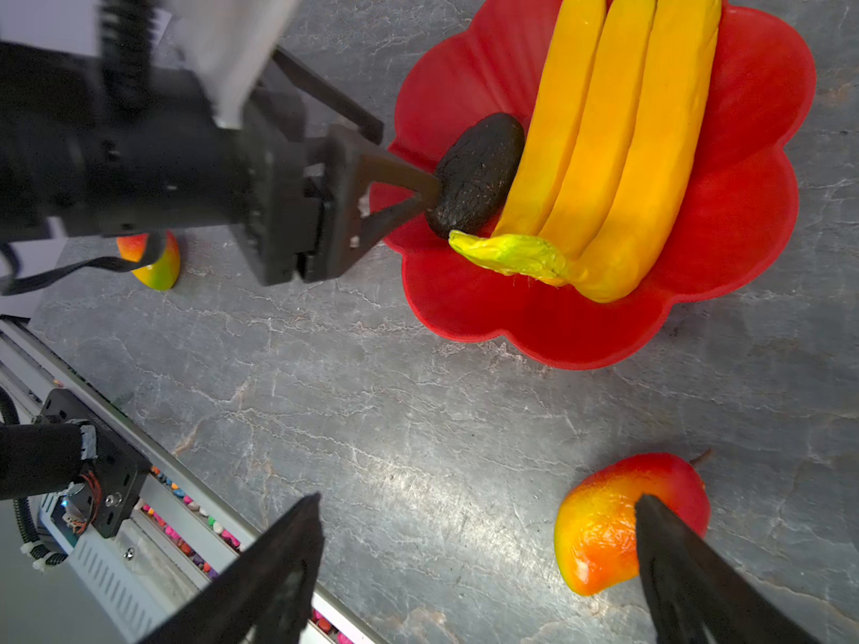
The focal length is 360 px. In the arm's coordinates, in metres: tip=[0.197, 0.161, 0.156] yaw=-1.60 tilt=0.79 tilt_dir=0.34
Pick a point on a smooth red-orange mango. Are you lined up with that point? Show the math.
Smooth red-orange mango: pixel (598, 535)
Spot straight below the gripper: (553, 455)
Error right in the image: about 0.026 m
Error up in the image: about -0.030 m
Image right, in the arm's axes = (cos(yaw), sin(yaw)) = (cos(-1.60), sin(-1.60)) = (-0.029, -1.000)
Image up, in the arm's axes = (-sin(yaw), cos(yaw)) = (1.000, -0.029)
Move = error right * image right + error up * image up = 0.026 * (-0.029, -1.000) + (-0.030) * (1.000, -0.029) = (-0.031, -0.025) m
Target = tip + move = (0.197, 0.161) + (-0.031, -0.025) = (0.166, 0.136) m
Distance to move = sqrt((-0.031)^2 + (-0.025)^2) = 0.040 m
Lined up (within 0.02 m)? 0.040 >= 0.02, so no
